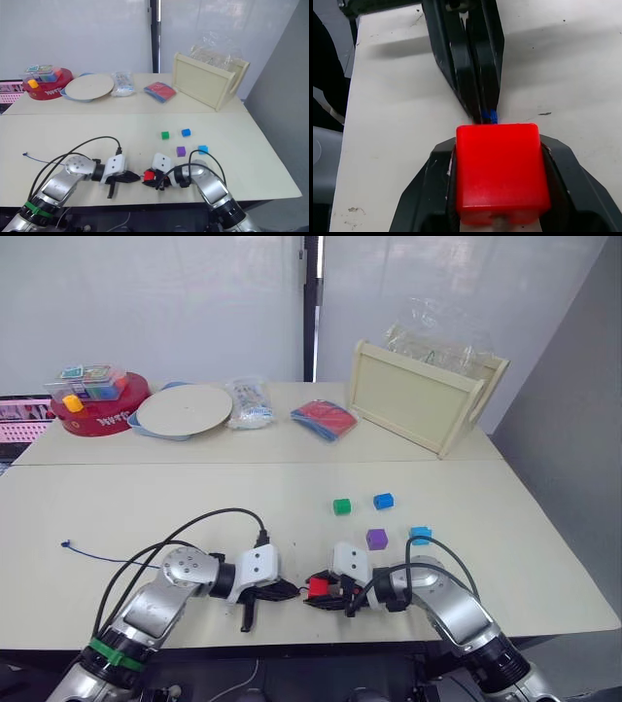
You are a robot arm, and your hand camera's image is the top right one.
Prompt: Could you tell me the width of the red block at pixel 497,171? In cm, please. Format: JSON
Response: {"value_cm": 2.8}

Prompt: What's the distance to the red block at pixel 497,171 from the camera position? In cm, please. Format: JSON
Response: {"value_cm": 7.3}

